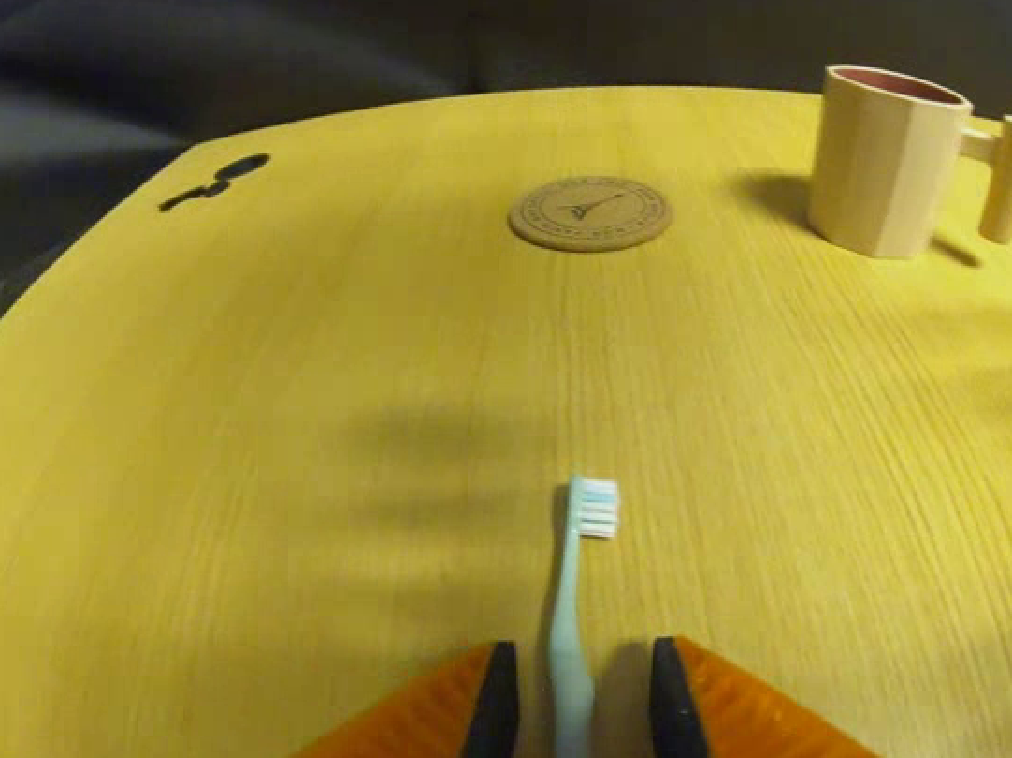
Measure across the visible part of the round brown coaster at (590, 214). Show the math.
Physical size: about 9.2 cm
Opposite edges: (507, 215), (672, 215)
Apparent size = 672 - 507 = 165 px
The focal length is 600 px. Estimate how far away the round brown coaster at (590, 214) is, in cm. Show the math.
Depth = focal length * physical size / apparent size = 600 * 9.2 / 165 = 33.5 cm
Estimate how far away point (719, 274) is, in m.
0.272
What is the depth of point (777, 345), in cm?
23.4
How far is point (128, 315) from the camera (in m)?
0.274
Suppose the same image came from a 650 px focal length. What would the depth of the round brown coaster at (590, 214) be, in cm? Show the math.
Depth = focal length * physical size / apparent size = 650 * 9.2 / 165 = 36.2 cm
